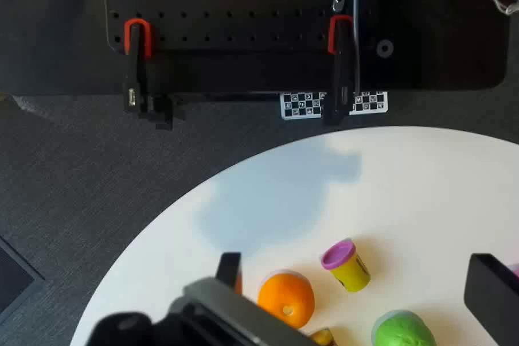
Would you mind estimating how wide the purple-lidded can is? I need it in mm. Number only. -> 41
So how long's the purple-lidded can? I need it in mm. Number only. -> 68
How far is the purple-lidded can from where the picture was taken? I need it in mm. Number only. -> 535
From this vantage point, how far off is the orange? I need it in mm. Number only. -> 538
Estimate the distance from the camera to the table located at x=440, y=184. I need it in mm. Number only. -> 555
